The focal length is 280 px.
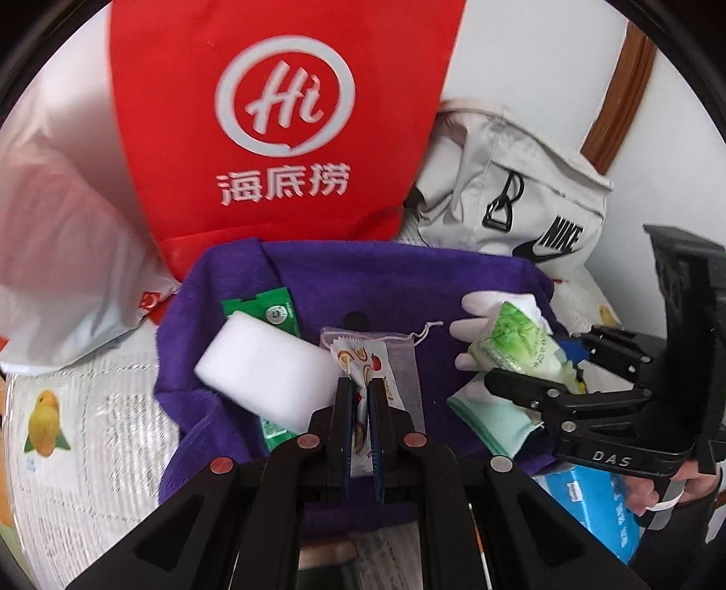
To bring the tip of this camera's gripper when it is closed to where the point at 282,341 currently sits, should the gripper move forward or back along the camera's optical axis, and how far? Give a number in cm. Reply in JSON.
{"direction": "forward", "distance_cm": 3.2}

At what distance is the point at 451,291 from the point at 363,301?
0.092 m

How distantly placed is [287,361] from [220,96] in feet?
0.546

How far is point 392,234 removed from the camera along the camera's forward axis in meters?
0.268

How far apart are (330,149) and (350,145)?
0.014 metres

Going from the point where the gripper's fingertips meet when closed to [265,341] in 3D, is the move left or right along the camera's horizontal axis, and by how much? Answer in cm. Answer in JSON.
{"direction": "left", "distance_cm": 5.5}

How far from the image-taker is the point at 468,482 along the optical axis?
0.061 m

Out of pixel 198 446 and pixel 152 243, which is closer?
pixel 198 446

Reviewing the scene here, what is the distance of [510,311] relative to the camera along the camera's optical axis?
0.574 feet

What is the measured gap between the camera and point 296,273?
0.231 m

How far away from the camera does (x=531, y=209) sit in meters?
0.234

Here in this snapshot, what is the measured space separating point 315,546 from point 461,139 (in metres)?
0.313

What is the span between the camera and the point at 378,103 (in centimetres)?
14.8

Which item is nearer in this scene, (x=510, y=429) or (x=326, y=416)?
(x=326, y=416)

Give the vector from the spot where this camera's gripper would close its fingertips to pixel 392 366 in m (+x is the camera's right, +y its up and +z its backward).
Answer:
(0.026, -0.004, -0.075)

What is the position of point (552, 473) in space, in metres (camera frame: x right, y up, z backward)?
(0.146, -0.119, -0.147)

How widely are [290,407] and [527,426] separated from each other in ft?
0.535

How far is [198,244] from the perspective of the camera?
19.8cm

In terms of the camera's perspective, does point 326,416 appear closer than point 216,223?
Yes

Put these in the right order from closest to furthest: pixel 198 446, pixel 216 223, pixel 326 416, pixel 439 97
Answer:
pixel 326 416, pixel 198 446, pixel 439 97, pixel 216 223

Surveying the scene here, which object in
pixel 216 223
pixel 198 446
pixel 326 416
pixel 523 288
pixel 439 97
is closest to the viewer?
pixel 326 416

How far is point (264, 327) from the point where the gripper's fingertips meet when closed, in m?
0.073

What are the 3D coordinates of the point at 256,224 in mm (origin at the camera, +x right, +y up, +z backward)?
(-82, 73, -205)

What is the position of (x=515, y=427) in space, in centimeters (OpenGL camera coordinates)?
(11.1, -7.9, -16.3)

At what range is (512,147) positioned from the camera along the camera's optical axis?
0.200m

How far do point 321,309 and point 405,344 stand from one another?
75mm

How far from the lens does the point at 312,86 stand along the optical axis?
12.5 cm
